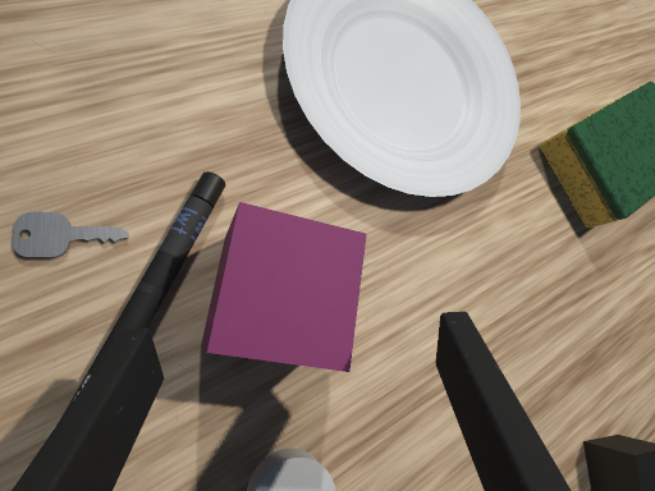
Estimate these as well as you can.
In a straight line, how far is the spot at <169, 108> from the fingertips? 14.1 cm
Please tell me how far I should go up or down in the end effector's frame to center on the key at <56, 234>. 1.4 cm up
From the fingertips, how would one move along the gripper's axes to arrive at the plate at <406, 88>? 6.2 cm right, 6.3 cm up and 16.1 cm forward
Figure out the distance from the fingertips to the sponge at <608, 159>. 24.7 cm
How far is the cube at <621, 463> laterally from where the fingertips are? 17.2 cm right
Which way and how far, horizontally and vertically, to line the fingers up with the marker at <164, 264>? 5.9 cm left and 0.1 cm up
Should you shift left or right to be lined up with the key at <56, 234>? left
